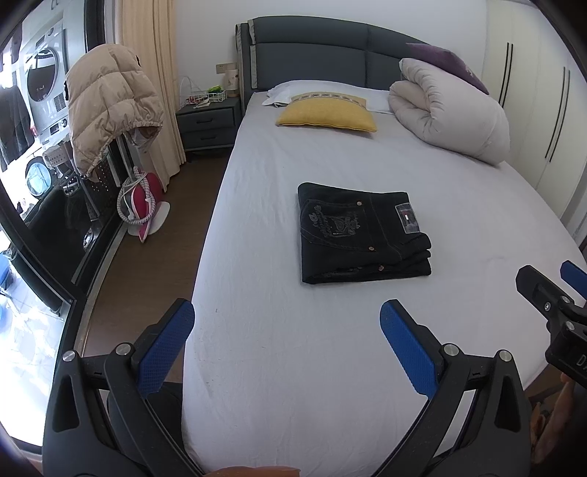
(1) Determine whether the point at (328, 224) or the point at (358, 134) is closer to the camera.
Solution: The point at (328, 224).
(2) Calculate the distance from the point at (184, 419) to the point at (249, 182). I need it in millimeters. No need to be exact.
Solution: 516 mm.
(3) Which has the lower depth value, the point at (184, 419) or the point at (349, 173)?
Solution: The point at (184, 419).
